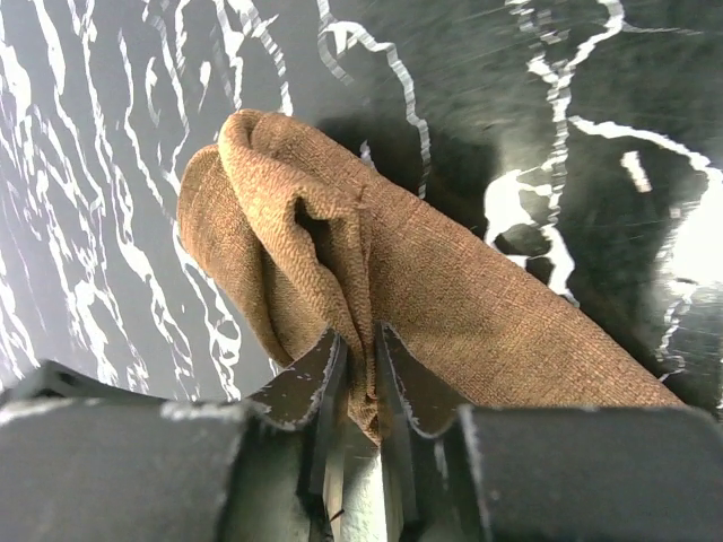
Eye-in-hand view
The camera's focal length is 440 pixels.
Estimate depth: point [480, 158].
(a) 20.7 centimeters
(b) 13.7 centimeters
b
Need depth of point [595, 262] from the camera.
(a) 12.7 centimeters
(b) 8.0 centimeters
a
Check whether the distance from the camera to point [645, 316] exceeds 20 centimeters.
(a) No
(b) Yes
a
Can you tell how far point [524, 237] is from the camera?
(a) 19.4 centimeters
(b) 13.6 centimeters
b
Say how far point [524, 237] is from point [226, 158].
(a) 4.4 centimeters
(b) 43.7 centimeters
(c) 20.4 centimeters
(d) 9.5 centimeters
d
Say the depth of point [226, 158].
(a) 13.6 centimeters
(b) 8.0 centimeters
a
